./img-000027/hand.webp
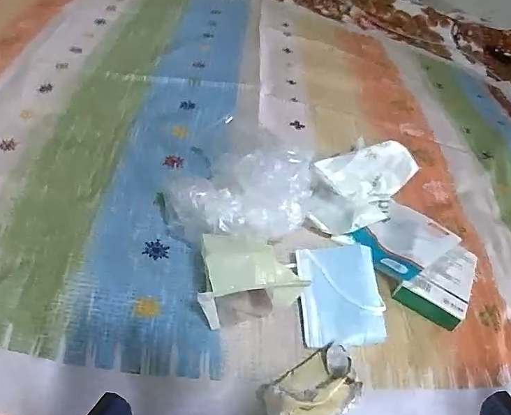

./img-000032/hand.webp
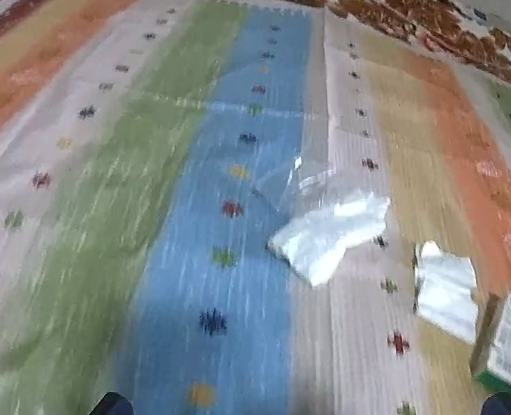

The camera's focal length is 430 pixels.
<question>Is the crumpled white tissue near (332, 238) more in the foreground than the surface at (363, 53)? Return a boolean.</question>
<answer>true</answer>
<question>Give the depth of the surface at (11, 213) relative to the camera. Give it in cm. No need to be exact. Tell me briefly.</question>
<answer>Close to 34 centimeters.</answer>
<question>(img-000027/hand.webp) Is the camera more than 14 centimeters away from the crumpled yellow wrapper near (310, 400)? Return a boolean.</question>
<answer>true</answer>
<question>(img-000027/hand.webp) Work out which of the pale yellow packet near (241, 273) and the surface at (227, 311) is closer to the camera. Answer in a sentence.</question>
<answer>It looks like the pale yellow packet near (241, 273) is nearer.</answer>
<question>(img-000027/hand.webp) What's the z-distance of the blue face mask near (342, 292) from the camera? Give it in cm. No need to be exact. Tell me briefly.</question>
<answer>34 centimeters or so.</answer>
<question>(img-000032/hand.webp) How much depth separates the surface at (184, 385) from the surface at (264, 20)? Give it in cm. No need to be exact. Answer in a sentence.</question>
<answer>It's 48 centimeters farther away.</answer>
